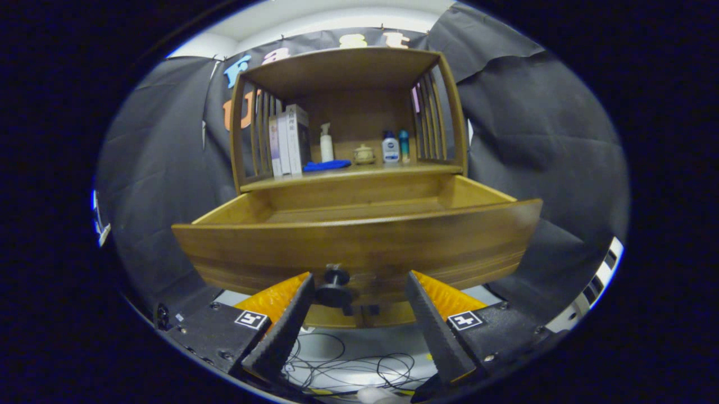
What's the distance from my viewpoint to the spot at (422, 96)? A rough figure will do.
Somewhere near 47 centimeters.
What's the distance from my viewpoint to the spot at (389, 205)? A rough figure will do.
Somewhere near 50 centimeters.
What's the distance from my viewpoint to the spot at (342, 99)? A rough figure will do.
Somewhere near 60 centimeters.
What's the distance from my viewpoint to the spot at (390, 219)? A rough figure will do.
Somewhere near 15 centimeters.
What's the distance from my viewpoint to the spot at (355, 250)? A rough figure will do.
Somewhere near 16 centimeters.
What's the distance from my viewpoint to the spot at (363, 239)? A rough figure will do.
Somewhere near 16 centimeters.
